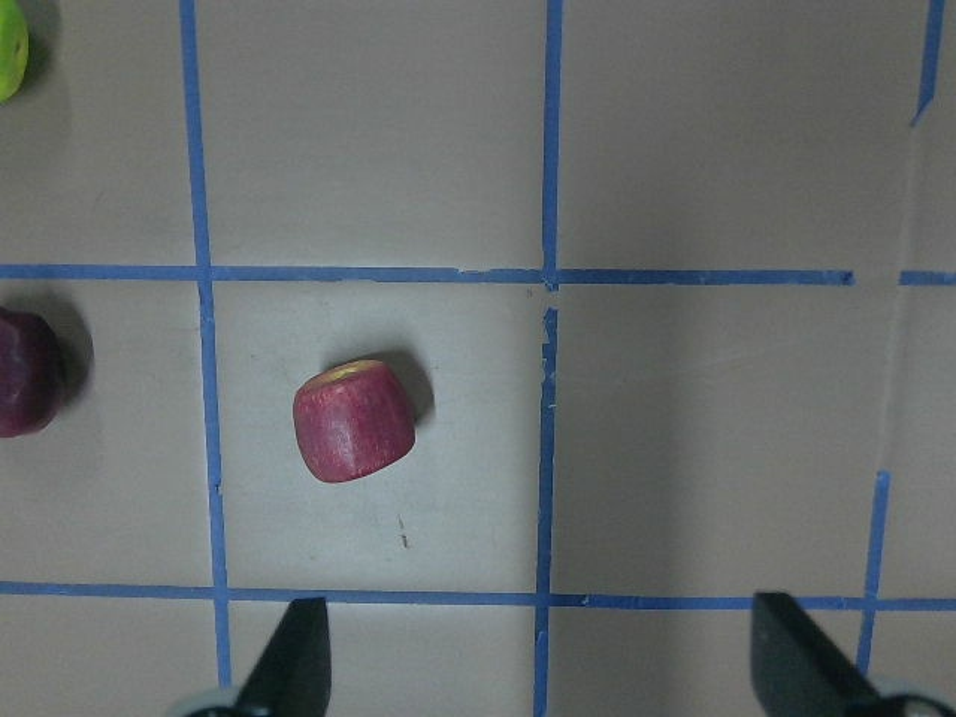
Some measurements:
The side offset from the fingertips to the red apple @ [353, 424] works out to 3.8 inches to the left.
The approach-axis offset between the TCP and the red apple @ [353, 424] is 11.0 inches.
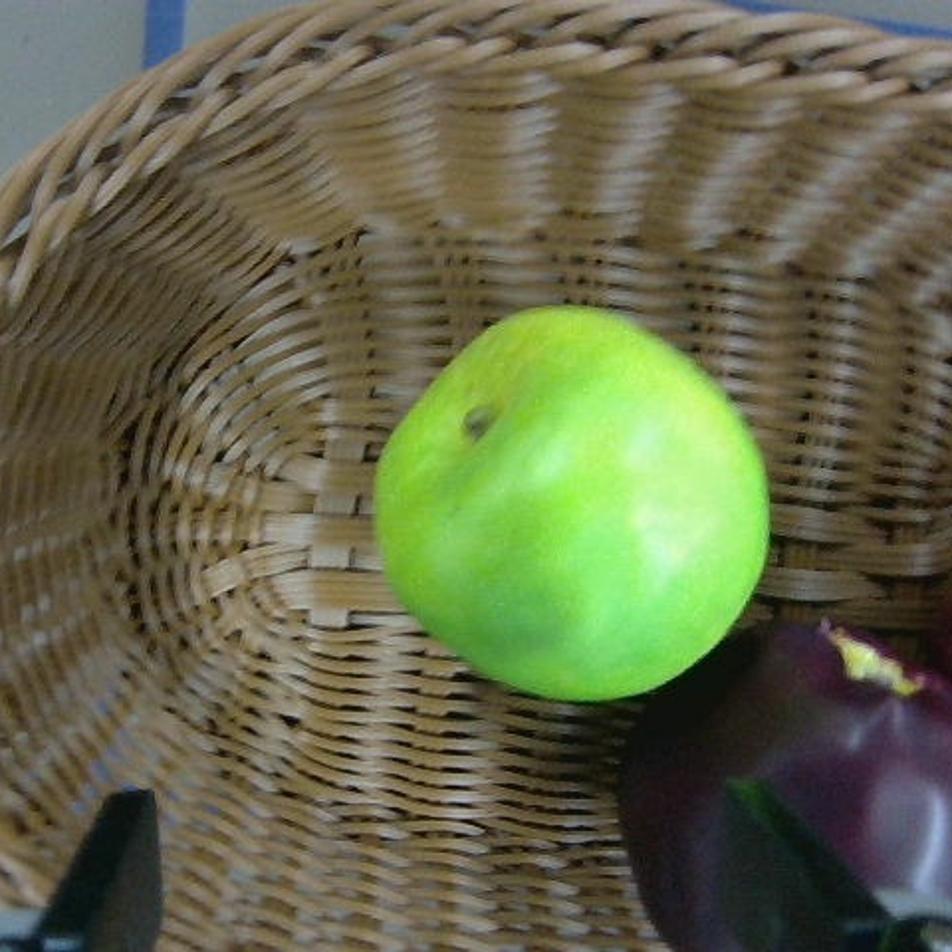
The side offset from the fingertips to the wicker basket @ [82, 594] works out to 3.3 inches to the left.
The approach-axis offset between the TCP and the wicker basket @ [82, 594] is 3.1 inches.
